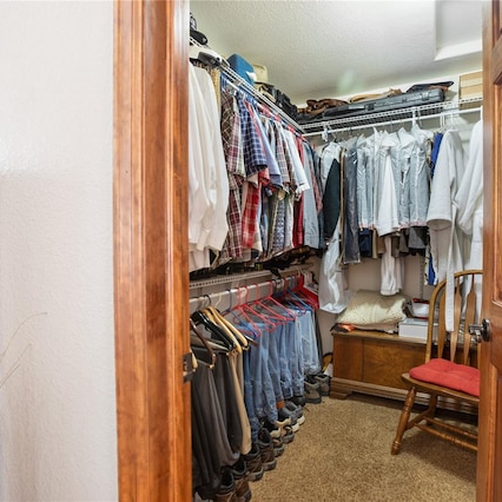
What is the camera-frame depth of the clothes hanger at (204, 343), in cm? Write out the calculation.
Edge pixels: (190, 319), (214, 365)
True size across the line of sight ≈ 20.3 cm
Size in pixels = √((214 − 190)² + (365 − 319)²) = 52 px
Focal length ≈ 330 px
Distance = focal length × true size ÷ size in pixels = 330 × 20.3 ÷ 52 = 128.8 cm
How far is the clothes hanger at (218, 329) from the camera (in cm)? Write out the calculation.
Edge pixels: (193, 312), (239, 349)
True size across the line of sight ≈ 25.7 cm
Size in pixels = √((239 − 193)² + (349 − 312)²) = 59 px
Distance = focal length × true size ÷ size in pixels = 330 × 25.7 ÷ 59 = 143.7 cm
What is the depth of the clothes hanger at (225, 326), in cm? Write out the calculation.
Edge pixels: (207, 306), (246, 349)
True size across the line of sight ≈ 26.2 cm
Size in pixels = √((246 − 207)² + (349 − 306)²) = 58 px
Distance = focal length × true size ÷ size in pixels = 330 × 26.2 ÷ 58 = 149.1 cm
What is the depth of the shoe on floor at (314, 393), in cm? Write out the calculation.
Edge pixels: (308, 381), (308, 403)
True size across the line of sight ≈ 15.7 cm
Size in pixels = 403 − 381 = 22 px
Distance = focal length × true size ÷ size in pixels = 330 × 15.7 ÷ 22 = 235.5 cm
